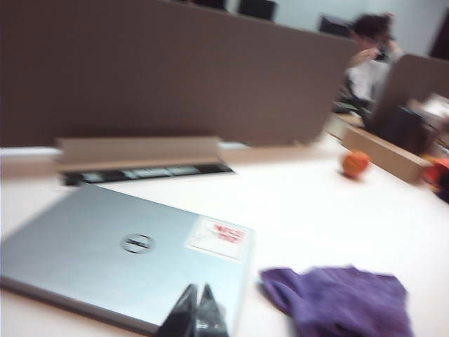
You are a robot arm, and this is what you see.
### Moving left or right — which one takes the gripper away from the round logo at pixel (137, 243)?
right

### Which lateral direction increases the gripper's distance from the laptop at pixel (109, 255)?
right

